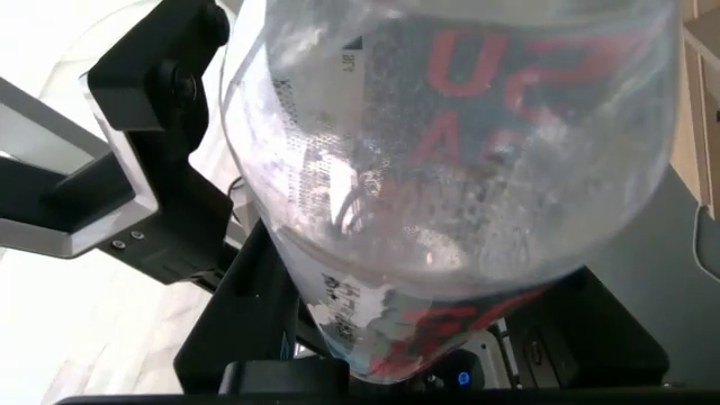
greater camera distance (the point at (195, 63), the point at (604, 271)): the point at (604, 271)
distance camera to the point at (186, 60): 6.8 inches
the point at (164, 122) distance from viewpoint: 6.2 inches
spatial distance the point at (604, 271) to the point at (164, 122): 50.6 inches
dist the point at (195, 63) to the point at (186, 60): 0.3 inches
